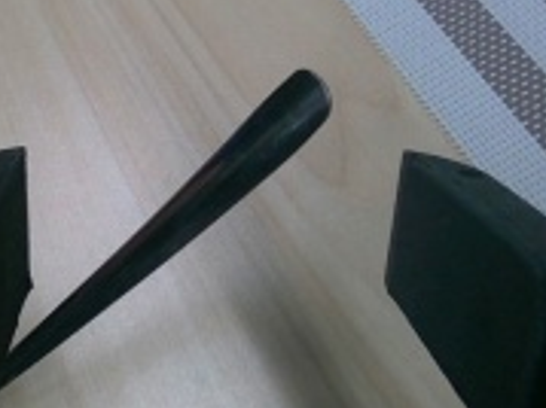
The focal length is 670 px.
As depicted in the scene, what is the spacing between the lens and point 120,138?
18.2 centimetres

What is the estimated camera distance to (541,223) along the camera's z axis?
83 mm

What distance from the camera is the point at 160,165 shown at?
0.586ft

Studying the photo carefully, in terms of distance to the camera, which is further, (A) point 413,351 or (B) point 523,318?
(A) point 413,351

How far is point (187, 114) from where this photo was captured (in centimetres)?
18.1

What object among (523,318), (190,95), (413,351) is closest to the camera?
(523,318)

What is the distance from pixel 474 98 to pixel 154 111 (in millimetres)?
82

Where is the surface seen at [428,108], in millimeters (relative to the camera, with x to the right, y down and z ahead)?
(37, -24, 171)

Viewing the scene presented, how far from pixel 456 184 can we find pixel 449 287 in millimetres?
13

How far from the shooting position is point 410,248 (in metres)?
0.101

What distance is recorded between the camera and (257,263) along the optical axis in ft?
0.554

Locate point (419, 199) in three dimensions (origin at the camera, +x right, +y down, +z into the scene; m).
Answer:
(0.020, -0.001, 0.097)

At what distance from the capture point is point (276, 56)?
0.180 metres

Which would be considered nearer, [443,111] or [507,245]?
[507,245]

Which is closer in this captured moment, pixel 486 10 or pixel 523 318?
pixel 523 318

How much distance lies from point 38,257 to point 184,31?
0.076 m

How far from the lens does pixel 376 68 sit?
0.175 meters

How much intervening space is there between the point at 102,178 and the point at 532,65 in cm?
11.2

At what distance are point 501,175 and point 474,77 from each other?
0.025 metres

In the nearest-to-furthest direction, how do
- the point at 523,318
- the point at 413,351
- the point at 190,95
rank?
the point at 523,318, the point at 413,351, the point at 190,95

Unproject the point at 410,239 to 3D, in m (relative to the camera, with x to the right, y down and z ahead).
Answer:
(0.019, 0.005, 0.101)

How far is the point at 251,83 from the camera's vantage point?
7.07 inches
